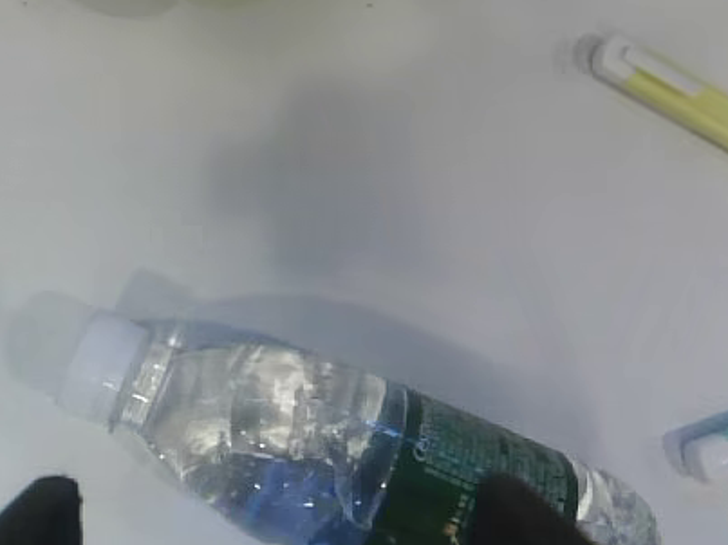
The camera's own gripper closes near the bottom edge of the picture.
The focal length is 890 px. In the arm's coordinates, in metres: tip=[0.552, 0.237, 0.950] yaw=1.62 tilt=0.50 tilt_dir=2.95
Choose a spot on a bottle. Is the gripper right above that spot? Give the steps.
Bottle: pixel (326, 459)
Spot straight below the gripper: (211, 470)
Gap right in the picture ≈ 0.031 m
Gap up in the picture ≈ 0.003 m
Picture right, in the arm's axes = (cos(yaw), sin(yaw)) = (cos(1.62), sin(1.62)) = (-0.049, 0.999)
Picture up, in the arm's axes = (-sin(yaw), cos(yaw)) = (-0.999, -0.049)
Move = gap right × picture right + gap up × picture up = 0.031 × (-0.049, 0.999) + 0.003 × (-0.999, -0.049) = (-0.005, 0.031) m
Target = tip + move = (0.552, 0.237) + (-0.005, 0.031) = (0.547, 0.268) m
Length of the move = √((-0.005)² + 0.031²) = 0.031 m
Lined up (within 0.02 m)? 0.031 ≥ 0.02, so no
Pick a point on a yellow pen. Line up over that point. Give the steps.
Yellow pen: pixel (624, 64)
Spot straight below the gripper: (211, 470)
Gap right in the picture ≈ 0.147 m
Gap up in the picture ≈ 0.140 m
Picture right, in the arm's axes = (cos(yaw), sin(yaw)) = (cos(1.62), sin(1.62)) = (-0.049, 0.999)
Picture up, in the arm's axes = (-sin(yaw), cos(yaw)) = (-0.999, -0.049)
Move = gap right × picture right + gap up × picture up = 0.147 × (-0.049, 0.999) + 0.140 × (-0.999, -0.049) = (-0.147, 0.140) m
Target = tip + move = (0.552, 0.237) + (-0.147, 0.140) = (0.405, 0.377) m
Length of the move = √((-0.147)² + 0.140²) = 0.203 m
Already lined up (within 0.02 m)? 0.203 ≥ 0.02, so no
